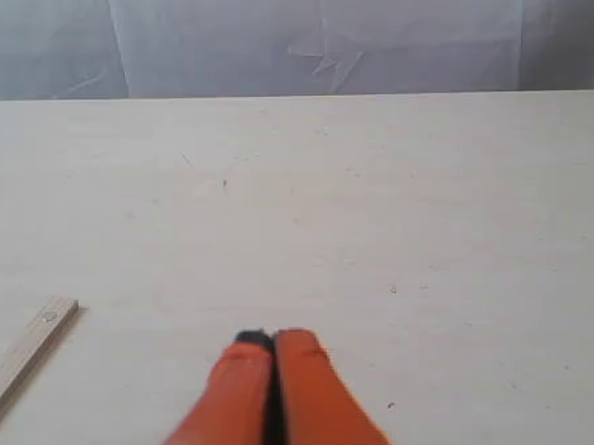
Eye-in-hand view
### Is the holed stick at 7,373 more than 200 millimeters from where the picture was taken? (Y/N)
Y

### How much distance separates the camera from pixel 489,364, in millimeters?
Its depth is about 367 millimeters.

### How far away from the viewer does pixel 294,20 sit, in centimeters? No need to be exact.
Roughly 77 centimeters from the viewpoint.

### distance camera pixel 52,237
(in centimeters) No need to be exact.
Pixel 52,237 sits about 48 centimeters away.

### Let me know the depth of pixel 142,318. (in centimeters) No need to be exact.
Estimated at 40 centimeters.

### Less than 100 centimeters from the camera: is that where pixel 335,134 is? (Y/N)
Y

